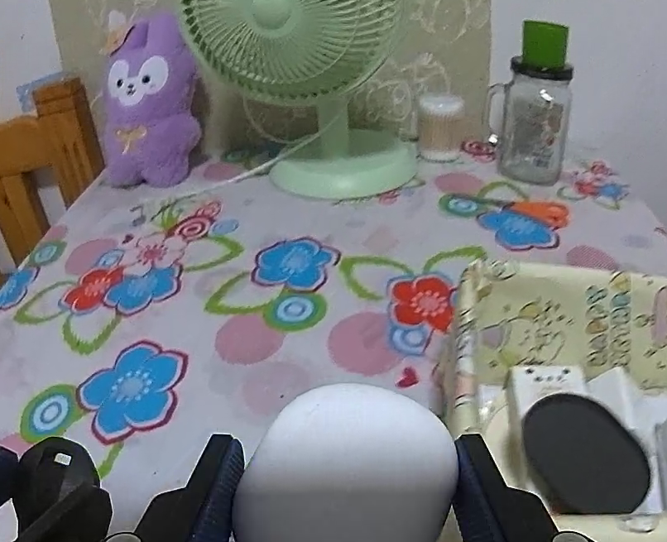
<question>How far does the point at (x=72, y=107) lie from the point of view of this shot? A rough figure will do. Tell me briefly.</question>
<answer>The camera is 620 mm from the point at (x=72, y=107).</answer>
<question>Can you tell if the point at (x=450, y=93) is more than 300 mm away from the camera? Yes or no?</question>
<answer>Yes</answer>
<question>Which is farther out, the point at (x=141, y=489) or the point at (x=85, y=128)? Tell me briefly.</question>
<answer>The point at (x=85, y=128) is the farther one.</answer>
